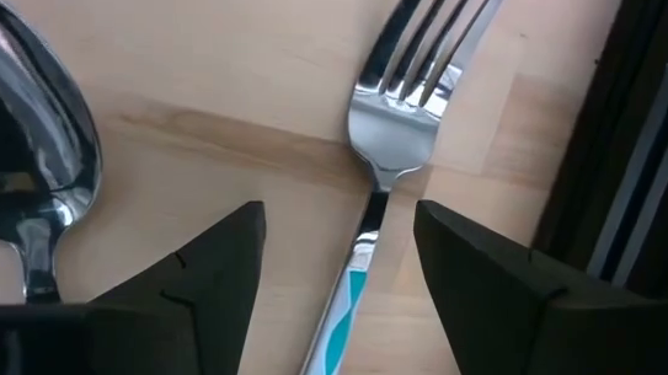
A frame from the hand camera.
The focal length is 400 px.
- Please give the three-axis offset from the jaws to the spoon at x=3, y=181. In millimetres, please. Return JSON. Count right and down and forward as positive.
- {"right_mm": -72, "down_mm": -23, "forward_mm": -23}
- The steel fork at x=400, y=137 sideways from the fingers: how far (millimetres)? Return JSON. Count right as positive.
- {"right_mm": 13}
